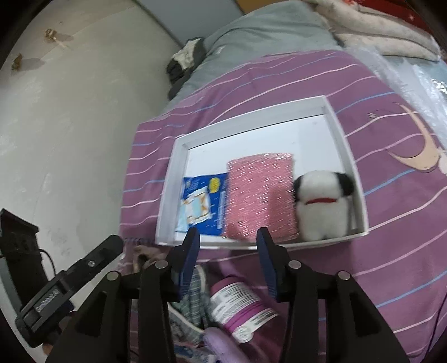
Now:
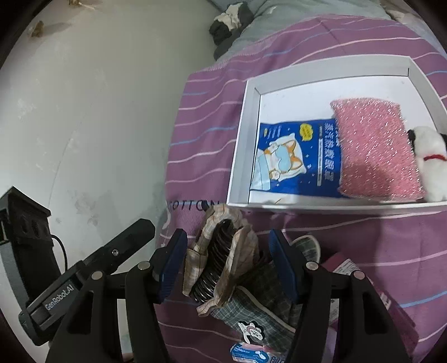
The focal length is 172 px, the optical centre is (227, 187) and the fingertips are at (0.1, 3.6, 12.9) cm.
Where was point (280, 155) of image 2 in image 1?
[194, 205]
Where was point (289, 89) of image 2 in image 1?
[210, 143]
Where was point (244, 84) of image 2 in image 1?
[174, 142]
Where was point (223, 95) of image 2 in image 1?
[160, 151]
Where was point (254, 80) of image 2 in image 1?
[181, 139]
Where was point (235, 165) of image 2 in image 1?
[162, 213]
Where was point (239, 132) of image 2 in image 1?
[166, 187]
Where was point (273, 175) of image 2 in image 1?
[190, 220]
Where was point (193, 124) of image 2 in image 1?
[139, 174]
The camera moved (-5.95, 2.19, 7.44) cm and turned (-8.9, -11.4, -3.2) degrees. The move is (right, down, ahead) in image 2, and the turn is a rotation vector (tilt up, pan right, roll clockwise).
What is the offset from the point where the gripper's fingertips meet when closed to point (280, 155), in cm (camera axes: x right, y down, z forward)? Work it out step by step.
Match in image 1: (194, 205)
Lens distortion: small
Corrected for the turn = (194, 205) rotated by (8.9, 11.4, 3.2) degrees = (229, 177)
Disparity in x = 229 - 280 = -51 px
Pixels from centre = 229 - 227 = 2 px
Depth = (focal length · move right - pixels from centre · move ahead) / disparity = (172 · (-5.95) - 2 · 7.44) / (-51) = (-1023.4 - 14.88) / (-51) = -1038.28 / (-51) = 20.4 cm
Right of the camera ≈ 6.6 cm
Down from the camera ≈ -3.9 cm
Offset = (right, down, depth) - fingertips = (6.6, -3.9, 20.4) - (0.1, 3.6, 12.9) = (6.5, -7.5, 7.5) cm
Between the fingers? no
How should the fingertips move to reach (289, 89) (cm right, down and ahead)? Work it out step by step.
Match in image 1: (210, 143)
Lens distortion: too large to triangulate
Depth by eye ≈ 21.6 cm
Right of the camera ≈ 9.3 cm
Down from the camera ≈ -14.8 cm
Offset = (right, down, depth) - fingertips = (9.3, -14.8, 21.6) - (0.1, 3.6, 12.9) = (9.2, -18.4, 8.7) cm
Between the fingers? no
